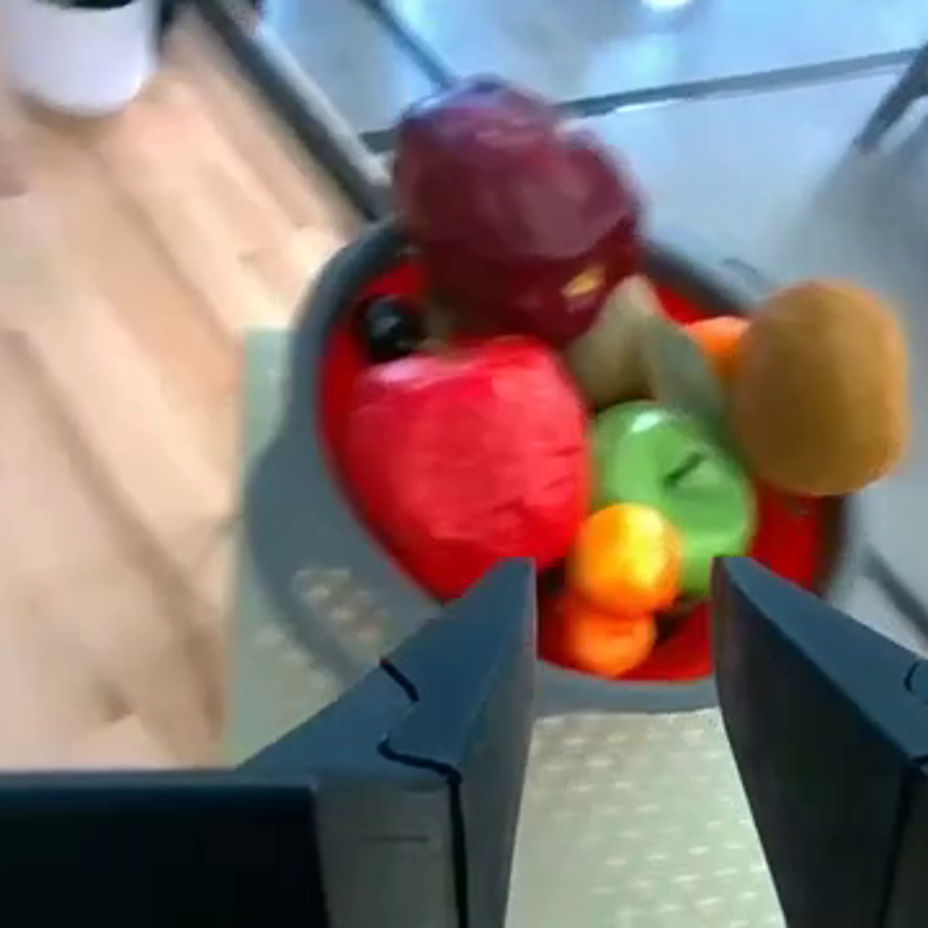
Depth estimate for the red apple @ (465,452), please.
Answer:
22.2 cm
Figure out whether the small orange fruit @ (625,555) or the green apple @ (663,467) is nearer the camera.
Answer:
the small orange fruit
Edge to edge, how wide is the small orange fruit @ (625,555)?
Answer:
3.2 cm
